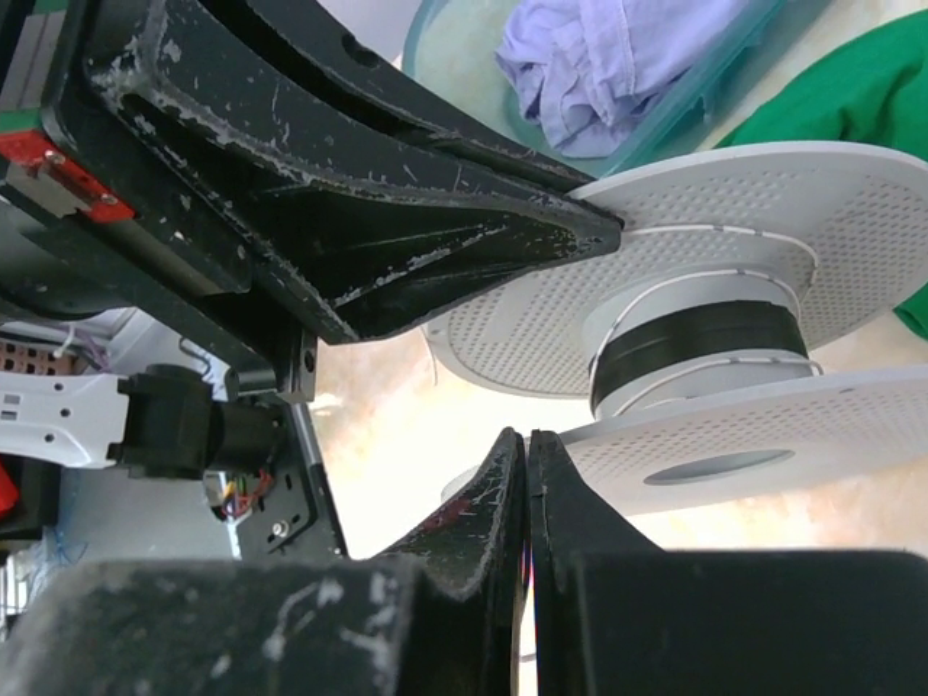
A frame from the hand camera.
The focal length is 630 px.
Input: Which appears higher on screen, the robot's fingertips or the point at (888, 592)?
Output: The robot's fingertips.
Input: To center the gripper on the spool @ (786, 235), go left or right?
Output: Right.
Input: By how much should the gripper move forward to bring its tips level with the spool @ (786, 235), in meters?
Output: 0.070 meters.
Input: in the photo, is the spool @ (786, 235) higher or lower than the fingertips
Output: Higher.
